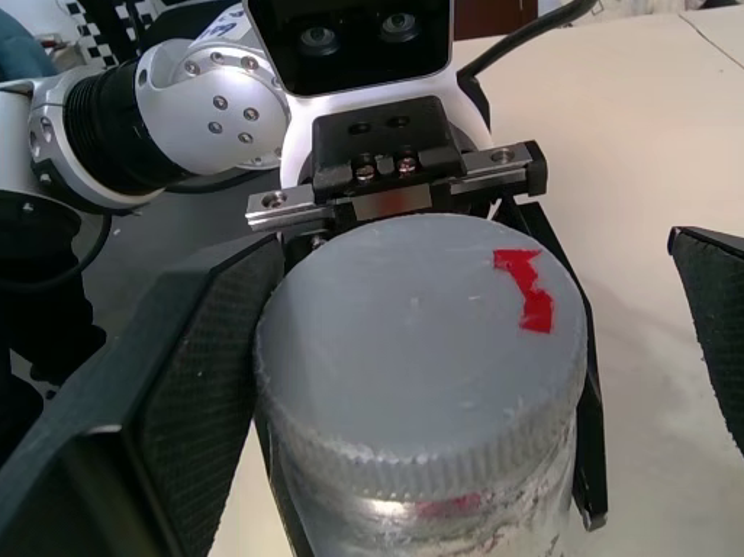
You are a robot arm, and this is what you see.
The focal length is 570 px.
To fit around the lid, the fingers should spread 44 millimeters.
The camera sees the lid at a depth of 76 millimeters.
